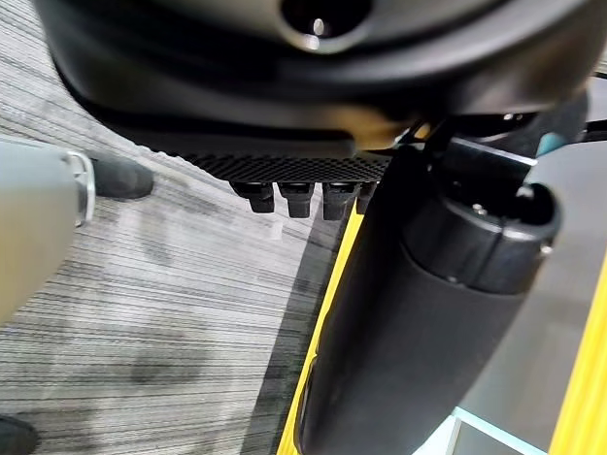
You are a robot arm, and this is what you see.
<question>In terms of distance from the camera, by what margin does the spot at 434,404 exceed the spot at 87,40? No need to be exact.</question>
<answer>2 cm</answer>
<question>how much further is the spot at 219,239 than the spot at 69,268 from the cam
No need to be exact.</question>
<answer>11 cm</answer>
<question>Okay, the spot at 215,299 versus the spot at 50,135: which one's closer to the camera?</question>
<answer>the spot at 50,135</answer>
<question>Compute the norm of the vector from the spot at 434,404 to the spot at 87,40. No need to be exact.</question>
<answer>10 cm</answer>
<question>camera to the spot at 13,247 distance pls
No need to be exact.</question>
<answer>13 cm</answer>
<question>Determine the distance from the spot at 50,135 to the spot at 69,268. No need to be exact.</question>
<answer>20 cm</answer>
<question>Let me check the distance from the spot at 215,299 to the spot at 13,247. No need to be exact.</question>
<answer>48 cm</answer>
